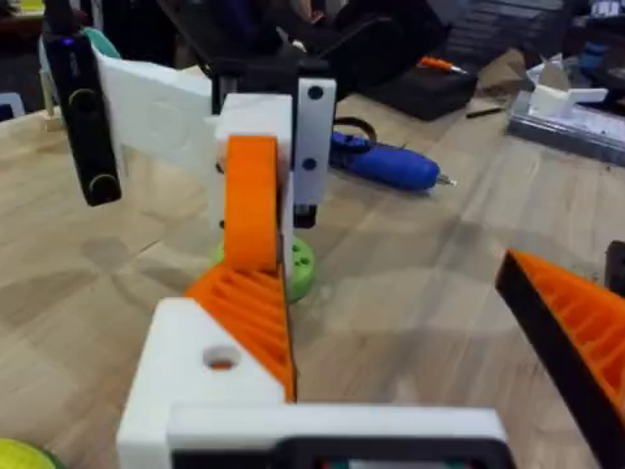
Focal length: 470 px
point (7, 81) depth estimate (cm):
140
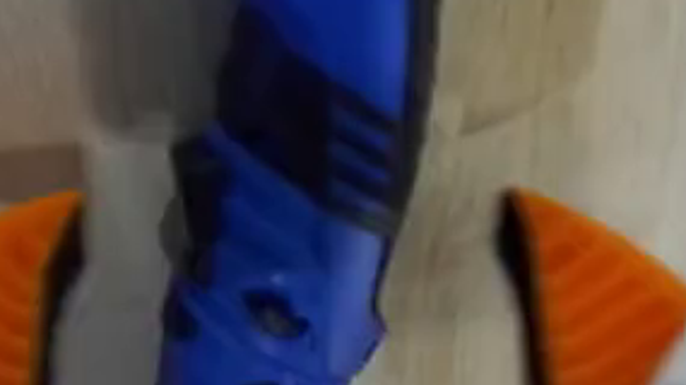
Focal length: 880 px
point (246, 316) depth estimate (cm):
17
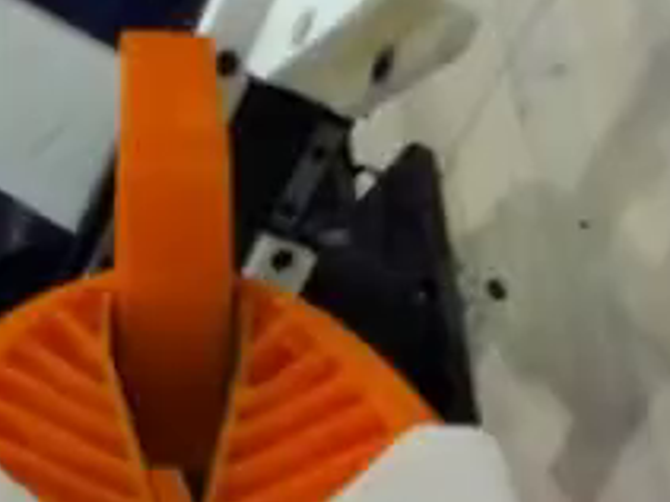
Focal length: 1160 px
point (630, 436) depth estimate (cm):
42
